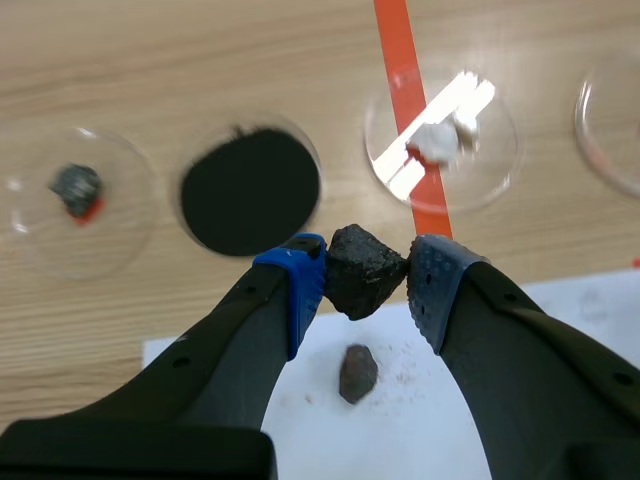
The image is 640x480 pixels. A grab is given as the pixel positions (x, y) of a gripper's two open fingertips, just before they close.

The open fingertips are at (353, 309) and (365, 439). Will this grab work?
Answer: Yes

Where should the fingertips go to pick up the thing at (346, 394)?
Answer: [[319, 368], [396, 377]]

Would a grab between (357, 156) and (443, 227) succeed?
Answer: No

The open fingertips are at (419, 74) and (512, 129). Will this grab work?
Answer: No

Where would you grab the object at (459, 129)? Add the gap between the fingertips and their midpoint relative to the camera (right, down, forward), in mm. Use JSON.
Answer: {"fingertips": [[424, 108], [466, 172]], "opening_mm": 46, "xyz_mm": [71, -63, 229]}

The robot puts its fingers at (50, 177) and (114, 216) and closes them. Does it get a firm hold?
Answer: Yes

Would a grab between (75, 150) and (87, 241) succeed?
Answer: Yes

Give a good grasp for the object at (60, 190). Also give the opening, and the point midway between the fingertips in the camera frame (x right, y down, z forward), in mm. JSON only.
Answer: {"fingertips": [[71, 240], [99, 150]], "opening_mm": 56, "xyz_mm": [-140, -31, 230]}

